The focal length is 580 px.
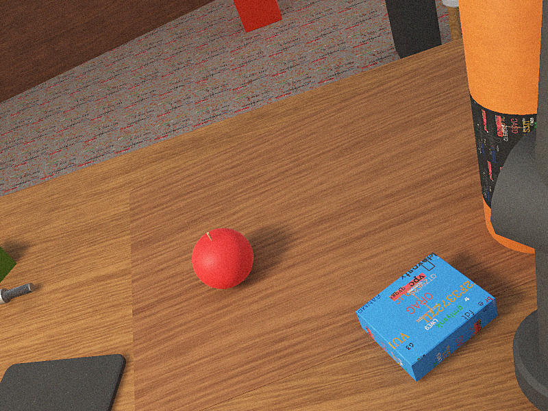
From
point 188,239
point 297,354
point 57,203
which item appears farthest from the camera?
point 57,203

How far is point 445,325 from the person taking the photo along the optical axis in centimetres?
45.9

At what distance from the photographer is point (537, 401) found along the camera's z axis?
0.407 meters

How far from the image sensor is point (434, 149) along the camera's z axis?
64.9 centimetres

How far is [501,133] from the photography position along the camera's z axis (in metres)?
0.435

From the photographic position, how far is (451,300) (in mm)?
474

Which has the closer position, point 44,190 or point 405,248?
point 405,248

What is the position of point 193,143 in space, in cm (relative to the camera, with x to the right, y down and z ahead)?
(-11.5, -8.9, 82.6)

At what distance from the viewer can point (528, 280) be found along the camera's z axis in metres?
0.494

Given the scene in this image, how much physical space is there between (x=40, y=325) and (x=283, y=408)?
328mm

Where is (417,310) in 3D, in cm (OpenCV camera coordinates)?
(11.9, 8.7, 47.8)

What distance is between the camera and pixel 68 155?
2617 mm

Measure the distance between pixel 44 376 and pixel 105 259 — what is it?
16.0cm

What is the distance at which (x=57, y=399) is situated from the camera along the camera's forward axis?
1.842 ft

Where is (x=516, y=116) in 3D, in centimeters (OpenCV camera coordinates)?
(17.5, -6.4, 41.6)

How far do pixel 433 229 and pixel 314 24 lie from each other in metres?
2.345

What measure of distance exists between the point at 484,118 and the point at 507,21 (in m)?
0.089

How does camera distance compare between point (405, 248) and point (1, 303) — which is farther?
point (1, 303)

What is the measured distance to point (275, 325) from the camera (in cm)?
54.8

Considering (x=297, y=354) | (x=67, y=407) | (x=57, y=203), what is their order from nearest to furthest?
1. (x=297, y=354)
2. (x=67, y=407)
3. (x=57, y=203)

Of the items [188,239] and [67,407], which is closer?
[67,407]

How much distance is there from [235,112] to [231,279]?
6.212 ft

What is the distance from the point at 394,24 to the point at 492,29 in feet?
6.213
